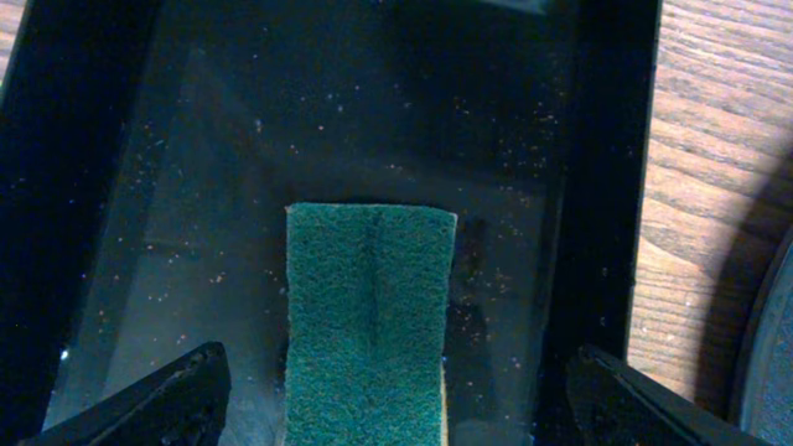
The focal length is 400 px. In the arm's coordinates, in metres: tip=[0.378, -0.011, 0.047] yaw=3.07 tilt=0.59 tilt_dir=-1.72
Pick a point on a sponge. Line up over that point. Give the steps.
Sponge: at (369, 252)
Going straight down, the gripper lands at: (390, 340)
Offset right in the picture ≈ -0.007 m
Offset up in the picture ≈ 0.029 m
Picture right, in the arm's axes = (cos(yaw), sin(yaw)) = (cos(3.07), sin(3.07)) = (-0.997, 0.072)
Picture up, in the arm's axes = (-sin(yaw), cos(yaw)) = (-0.072, -0.997)
Move = offset right * picture right + offset up * picture up = -0.007 * (-0.997, 0.072) + 0.029 * (-0.072, -0.997) = (0.005, -0.029) m
Target = tip + move = (0.378, -0.011) + (0.005, -0.029) = (0.383, -0.040) m
Distance to move = sqrt(0.005^2 + (-0.029)^2) = 0.029 m
Lined up before moving (within 0.02 m)? 0.029 >= 0.02, so no
